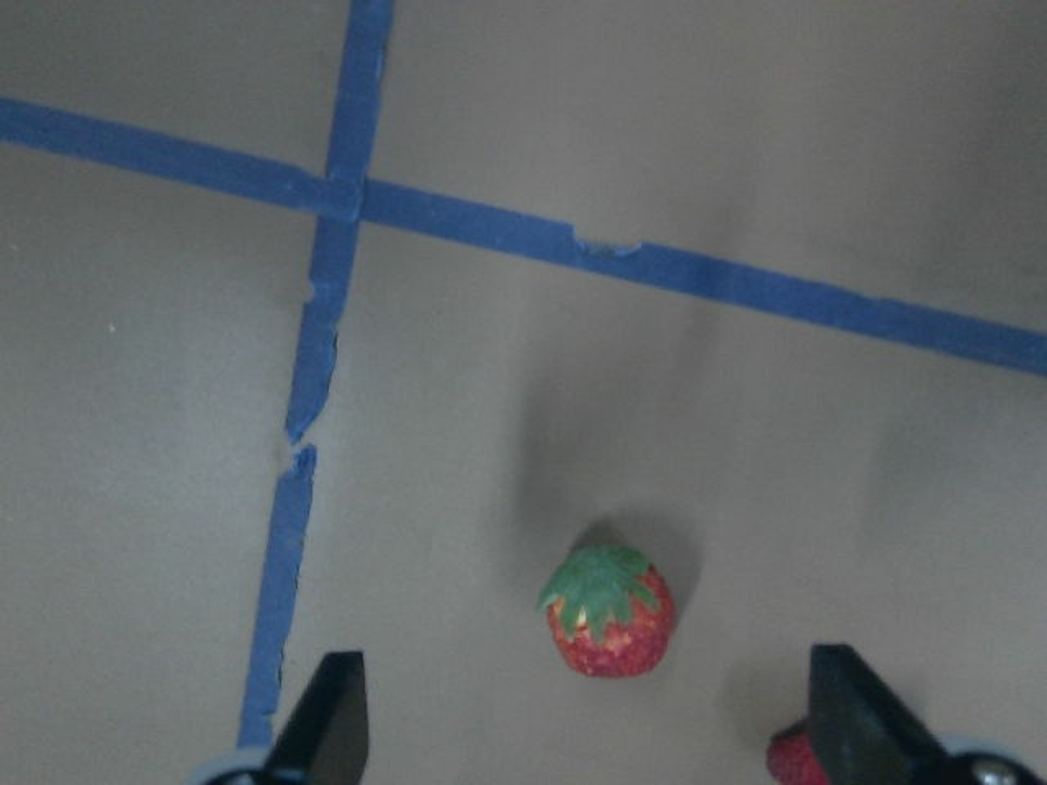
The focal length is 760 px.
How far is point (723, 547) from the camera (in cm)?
20.0
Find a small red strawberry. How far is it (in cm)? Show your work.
Position in the image: (606, 601)
Edge pixels: (579, 548), (638, 672)
Span in the image = √((638 − 579)² + (672 − 548)²) = 137 px
Physical span ≈ 3.2 cm
Distance = focal length × physical span ÷ span in the image = 760 × 3.2 ÷ 137 = 17.8 cm
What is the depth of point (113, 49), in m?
0.169
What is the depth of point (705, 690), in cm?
21.2
